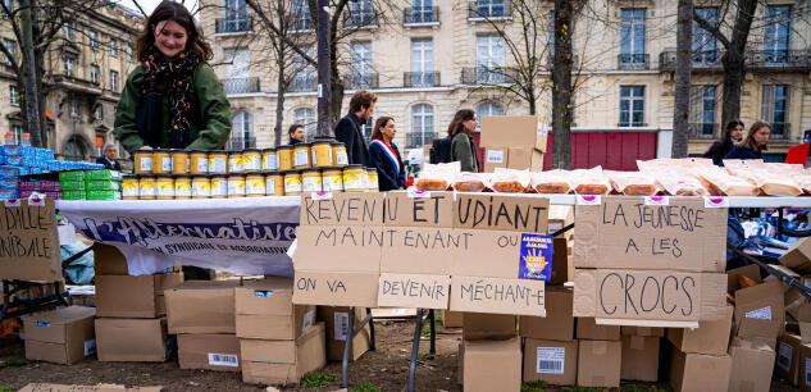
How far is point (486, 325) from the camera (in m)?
2.52
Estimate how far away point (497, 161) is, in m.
5.37
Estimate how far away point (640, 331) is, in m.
2.56
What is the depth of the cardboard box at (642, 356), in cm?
261.7
